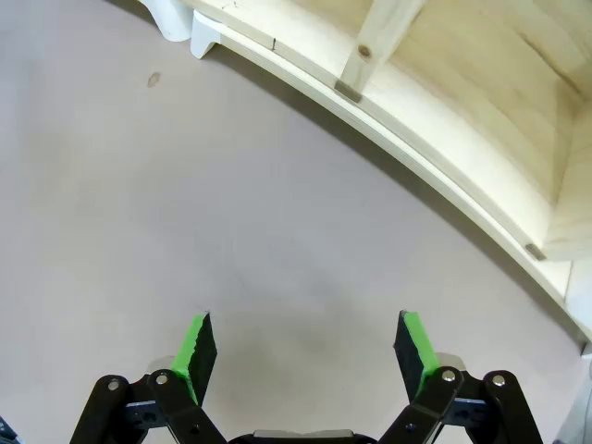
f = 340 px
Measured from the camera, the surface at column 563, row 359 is 27.3 cm away.
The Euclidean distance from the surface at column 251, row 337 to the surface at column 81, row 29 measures 35.8 cm.
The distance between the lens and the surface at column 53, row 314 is 22.1 cm.
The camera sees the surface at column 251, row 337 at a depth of 24.1 cm.
